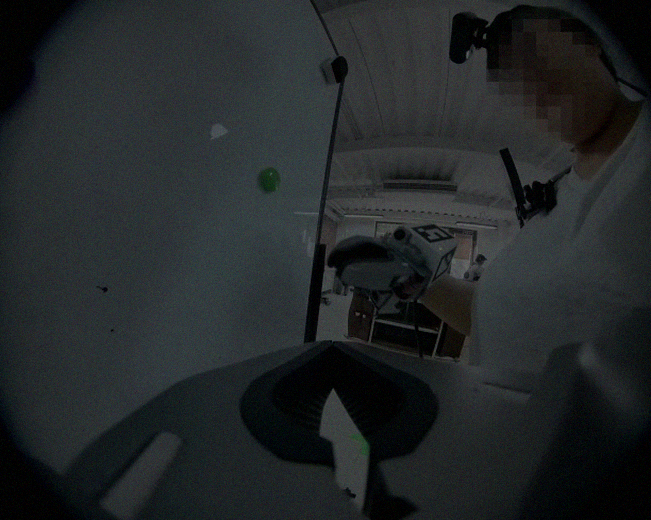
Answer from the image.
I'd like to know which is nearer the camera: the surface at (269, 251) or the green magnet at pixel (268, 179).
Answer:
The green magnet at pixel (268, 179)
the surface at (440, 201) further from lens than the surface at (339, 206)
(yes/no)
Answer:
No
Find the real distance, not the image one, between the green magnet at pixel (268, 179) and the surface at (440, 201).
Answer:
173.6 inches
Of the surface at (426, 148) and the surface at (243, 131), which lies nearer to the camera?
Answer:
The surface at (243, 131)
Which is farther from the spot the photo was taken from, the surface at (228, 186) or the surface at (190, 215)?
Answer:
The surface at (228, 186)
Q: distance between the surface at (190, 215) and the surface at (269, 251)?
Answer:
4.4 inches
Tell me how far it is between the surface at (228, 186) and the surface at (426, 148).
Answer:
109.9 inches
